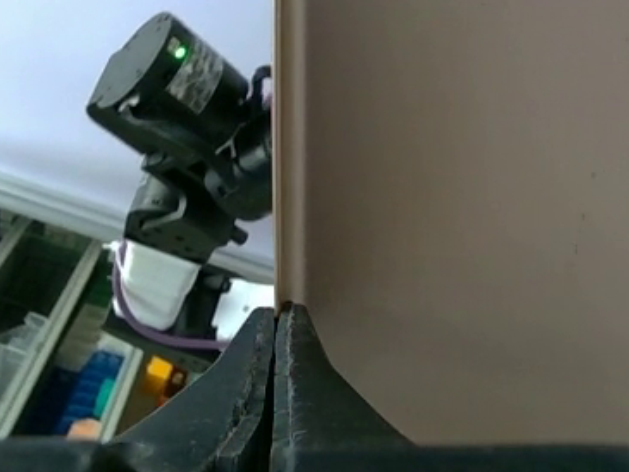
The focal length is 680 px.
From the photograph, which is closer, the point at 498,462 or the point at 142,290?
the point at 498,462

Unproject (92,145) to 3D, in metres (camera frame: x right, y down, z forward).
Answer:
(-0.236, -0.096, 0.719)

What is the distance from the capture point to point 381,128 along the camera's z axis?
0.13 m

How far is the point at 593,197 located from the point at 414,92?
46 millimetres

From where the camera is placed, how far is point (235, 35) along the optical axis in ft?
2.13

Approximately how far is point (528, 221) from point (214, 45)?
22.25 inches

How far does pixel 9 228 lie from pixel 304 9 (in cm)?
215.2

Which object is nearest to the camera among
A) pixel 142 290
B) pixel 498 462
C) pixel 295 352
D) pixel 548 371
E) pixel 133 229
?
pixel 498 462

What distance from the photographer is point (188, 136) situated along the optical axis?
33.6cm

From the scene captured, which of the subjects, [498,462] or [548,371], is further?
[548,371]

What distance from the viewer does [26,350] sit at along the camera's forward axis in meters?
1.79

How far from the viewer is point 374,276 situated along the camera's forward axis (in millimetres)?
143

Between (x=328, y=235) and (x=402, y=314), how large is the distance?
2.6 centimetres

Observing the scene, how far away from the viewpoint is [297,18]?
0.12 m

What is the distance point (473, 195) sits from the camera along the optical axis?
13.5 centimetres

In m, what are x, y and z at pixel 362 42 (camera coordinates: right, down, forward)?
(0.008, -0.034, 0.120)

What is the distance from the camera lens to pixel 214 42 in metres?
0.66

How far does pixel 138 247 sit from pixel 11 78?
339 millimetres

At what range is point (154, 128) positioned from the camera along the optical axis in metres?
0.33

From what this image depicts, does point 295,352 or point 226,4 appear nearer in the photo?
point 295,352

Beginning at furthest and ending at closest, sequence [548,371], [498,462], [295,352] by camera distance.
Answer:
[548,371] > [295,352] > [498,462]

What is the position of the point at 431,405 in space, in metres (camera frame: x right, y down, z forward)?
(0.028, 0.040, 0.163)

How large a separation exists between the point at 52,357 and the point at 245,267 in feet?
4.61
